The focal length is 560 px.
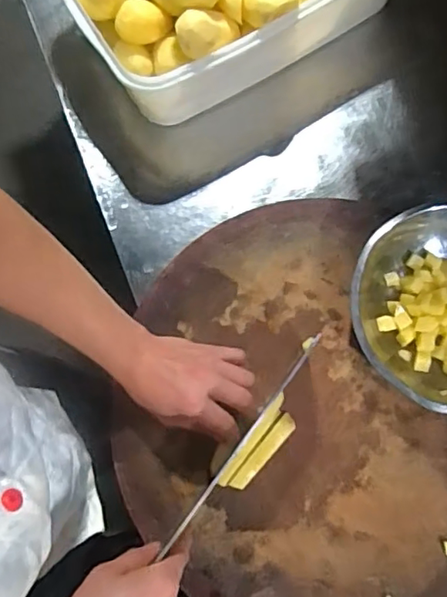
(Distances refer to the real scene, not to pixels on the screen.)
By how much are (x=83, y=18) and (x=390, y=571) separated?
0.679 metres

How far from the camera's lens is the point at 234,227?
62.9cm

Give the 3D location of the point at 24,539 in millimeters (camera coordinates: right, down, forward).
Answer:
(-125, 151, 376)

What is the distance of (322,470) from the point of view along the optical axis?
0.571 m

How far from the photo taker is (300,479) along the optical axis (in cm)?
57.0

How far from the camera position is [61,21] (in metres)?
0.787

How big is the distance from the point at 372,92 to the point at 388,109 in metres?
0.031

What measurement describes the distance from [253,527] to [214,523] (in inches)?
1.51

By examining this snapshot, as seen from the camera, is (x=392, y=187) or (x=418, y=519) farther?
(x=392, y=187)

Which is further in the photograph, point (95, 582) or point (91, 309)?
point (91, 309)

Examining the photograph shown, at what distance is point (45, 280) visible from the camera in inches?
19.43

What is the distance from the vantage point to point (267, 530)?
1.855 feet

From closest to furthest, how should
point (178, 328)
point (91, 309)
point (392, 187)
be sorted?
1. point (91, 309)
2. point (178, 328)
3. point (392, 187)

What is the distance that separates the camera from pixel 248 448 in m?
0.572

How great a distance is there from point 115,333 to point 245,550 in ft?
0.800

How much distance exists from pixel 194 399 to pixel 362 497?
19.9cm

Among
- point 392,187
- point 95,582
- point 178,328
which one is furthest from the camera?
point 392,187

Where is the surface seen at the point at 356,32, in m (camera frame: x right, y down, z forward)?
(0.190, -0.378, 0.752)

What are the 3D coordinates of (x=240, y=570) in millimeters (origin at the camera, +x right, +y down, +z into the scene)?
(17, 257, 561)

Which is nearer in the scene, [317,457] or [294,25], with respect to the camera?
[317,457]

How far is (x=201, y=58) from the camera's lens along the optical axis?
61.2cm

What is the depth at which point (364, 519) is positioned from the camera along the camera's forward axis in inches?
22.19

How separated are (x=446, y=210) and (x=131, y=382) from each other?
1.192 feet
